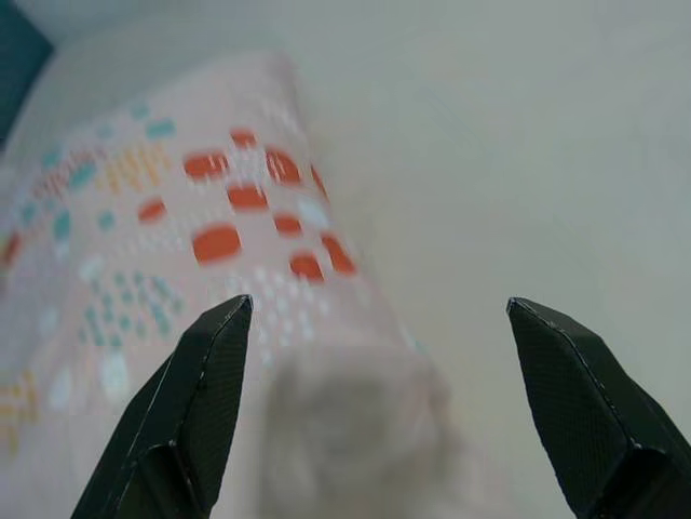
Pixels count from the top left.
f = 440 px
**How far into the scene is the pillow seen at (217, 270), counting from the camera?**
255 mm

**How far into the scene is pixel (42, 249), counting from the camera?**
307 mm

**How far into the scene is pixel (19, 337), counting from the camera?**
270 mm

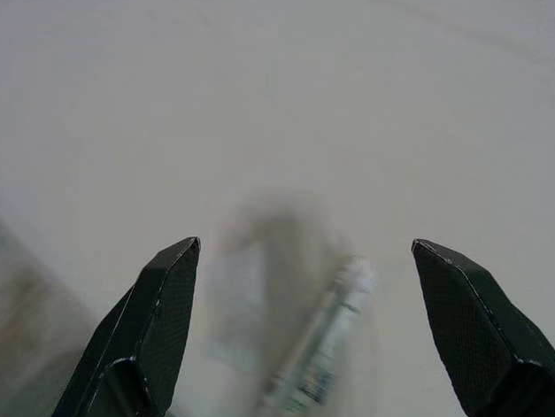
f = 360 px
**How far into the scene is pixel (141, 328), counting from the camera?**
70 mm

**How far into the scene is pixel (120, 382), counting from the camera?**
66 mm

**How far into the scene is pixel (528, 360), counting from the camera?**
64 mm

